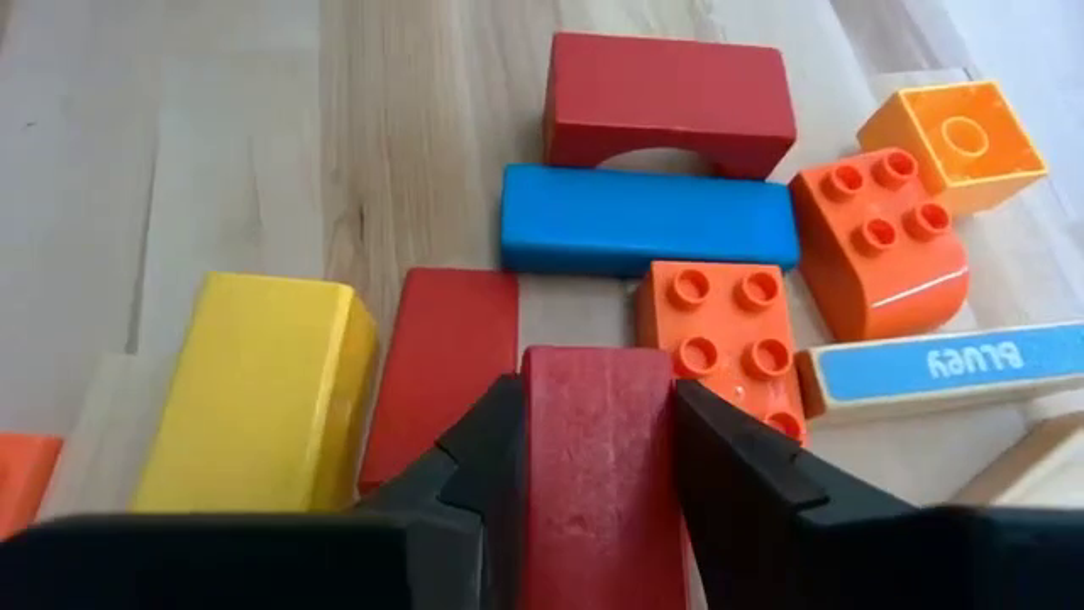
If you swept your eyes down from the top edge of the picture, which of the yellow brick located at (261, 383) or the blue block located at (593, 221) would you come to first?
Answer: the blue block
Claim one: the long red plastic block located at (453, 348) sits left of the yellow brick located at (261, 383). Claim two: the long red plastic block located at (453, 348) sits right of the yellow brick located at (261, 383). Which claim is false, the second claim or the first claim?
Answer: the first claim
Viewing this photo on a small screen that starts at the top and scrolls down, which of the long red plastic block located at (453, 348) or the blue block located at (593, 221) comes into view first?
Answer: the blue block
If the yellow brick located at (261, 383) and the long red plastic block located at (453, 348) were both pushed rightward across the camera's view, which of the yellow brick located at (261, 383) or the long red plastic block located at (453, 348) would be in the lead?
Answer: the long red plastic block
